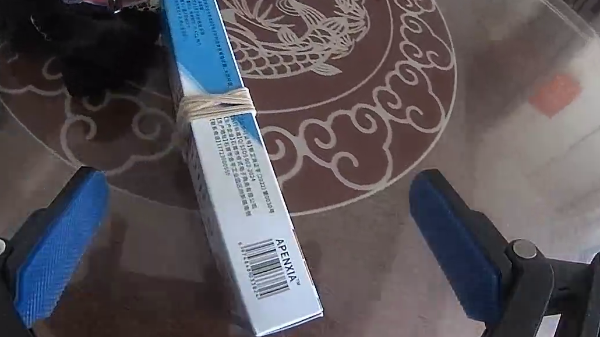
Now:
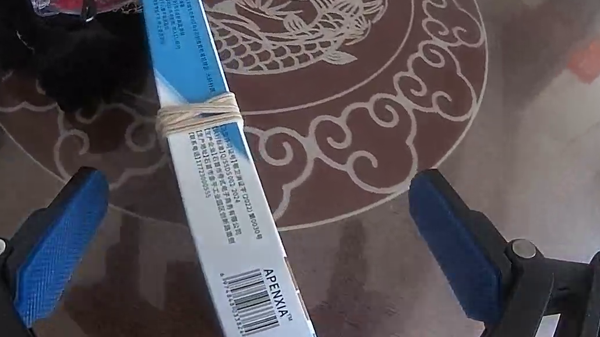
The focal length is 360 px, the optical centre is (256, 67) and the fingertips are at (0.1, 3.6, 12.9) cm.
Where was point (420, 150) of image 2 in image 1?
[394, 155]
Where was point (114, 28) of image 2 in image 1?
[133, 23]
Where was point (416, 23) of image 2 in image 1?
[394, 45]
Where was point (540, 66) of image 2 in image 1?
[505, 96]
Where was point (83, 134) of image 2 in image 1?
[90, 120]
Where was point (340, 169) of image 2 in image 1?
[325, 166]
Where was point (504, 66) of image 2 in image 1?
[472, 92]
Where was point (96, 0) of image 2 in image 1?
out of view
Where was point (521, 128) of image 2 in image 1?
[485, 151]
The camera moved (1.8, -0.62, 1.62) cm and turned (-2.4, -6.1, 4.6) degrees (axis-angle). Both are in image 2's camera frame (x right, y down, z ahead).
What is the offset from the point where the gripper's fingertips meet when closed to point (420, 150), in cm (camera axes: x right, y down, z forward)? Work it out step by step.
Match in image 1: (394, 155)
Lens distortion: too large to triangulate
Depth ≈ 15.0 cm
Right of the camera ≈ 7.5 cm
Down from the camera ≈ 3.8 cm
From the fingertips = (right, down, depth) − fingertips = (7.5, 3.8, 15.0) − (0.1, 3.6, 12.9) = (7.4, 0.2, 2.1) cm
Between the fingers? no
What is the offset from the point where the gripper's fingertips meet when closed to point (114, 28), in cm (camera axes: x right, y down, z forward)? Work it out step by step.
Match in image 1: (133, 23)
Lens distortion: small
Corrected for the turn = (133, 23) rotated by (2.4, 6.1, -4.6) degrees = (170, 17)
Disparity in x = 170 − 114 = 56 px
Pixels from centre = 170 − 256 = -86 px
Depth = (focal length × move right − pixels from centre × move ahead) / disparity = (360 × 1.8 − (-86) × 1.62) / 56 = (648 − (-139.32)) / 56 = 787.32 / 56 = 14.1 cm
Right of the camera ≈ -5.9 cm
Down from the camera ≈ -1.6 cm
From the fingertips = (right, down, depth) − fingertips = (-5.9, -1.6, 14.1) − (0.1, 3.6, 12.9) = (-6.0, -5.2, 1.2) cm
Between the fingers? no
